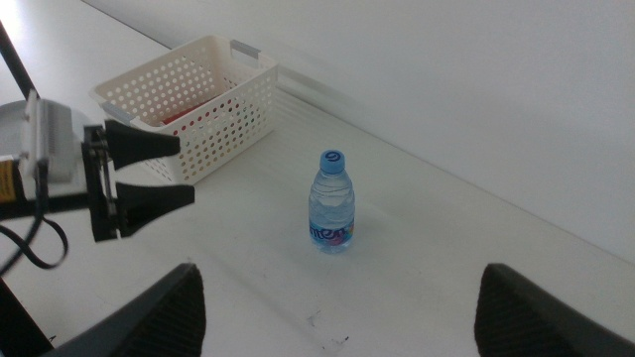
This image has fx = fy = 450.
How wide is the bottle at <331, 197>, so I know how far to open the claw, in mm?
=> I'd estimate 60 mm.
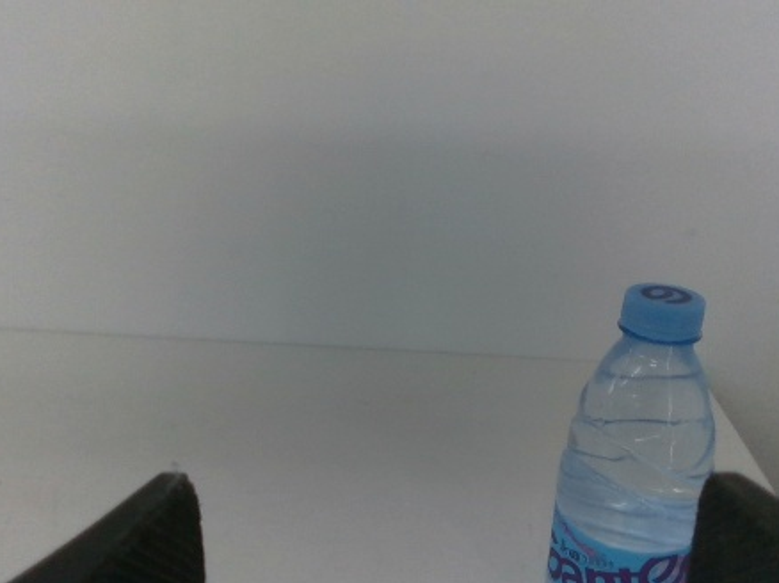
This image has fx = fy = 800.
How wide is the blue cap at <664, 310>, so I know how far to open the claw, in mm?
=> I'd estimate 29 mm.
